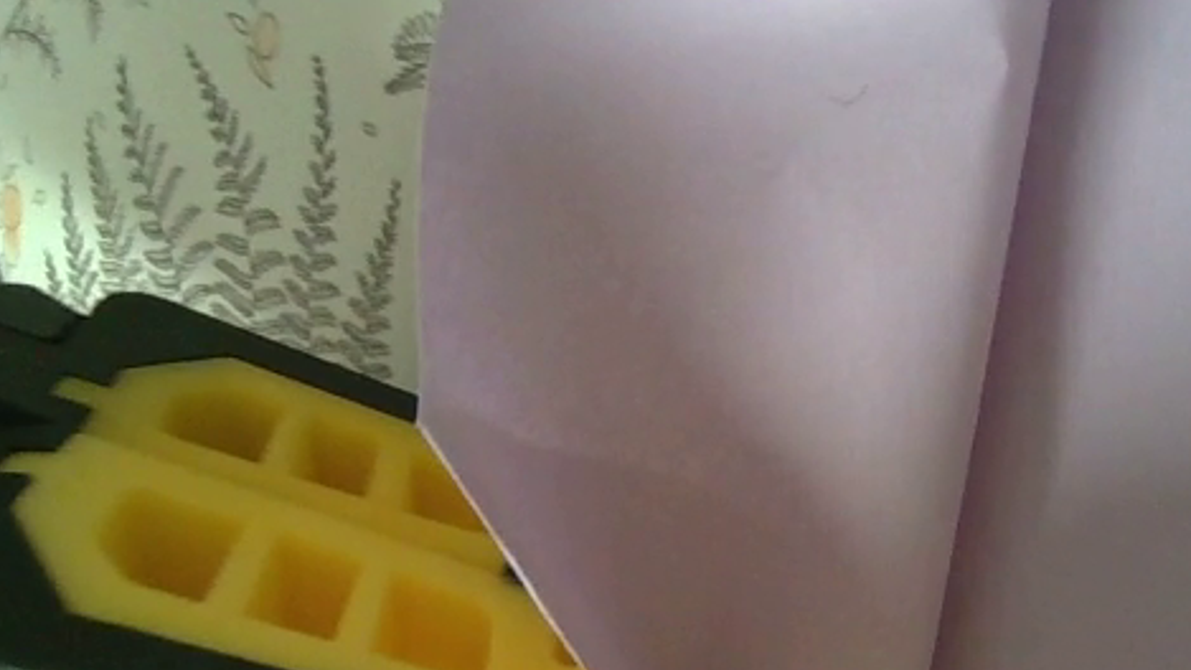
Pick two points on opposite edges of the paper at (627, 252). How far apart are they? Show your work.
Actual size ≈ 4.9 cm
Edges: (422, 216), (990, 316)
Apparent size = √((990 - 422)² + (316 - 216)²) = 577 px
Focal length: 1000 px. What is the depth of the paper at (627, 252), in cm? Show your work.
Distance from the camera = focal length · actual size / apparent size = 1000 · 4.9 / 577 = 8.5 cm
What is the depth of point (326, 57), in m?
0.149
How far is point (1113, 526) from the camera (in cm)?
8.2
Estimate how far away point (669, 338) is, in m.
0.086
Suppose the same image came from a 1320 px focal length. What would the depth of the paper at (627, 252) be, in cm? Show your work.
Distance from the camera = focal length · actual size / apparent size = 1320 · 4.9 / 577 = 11.2 cm
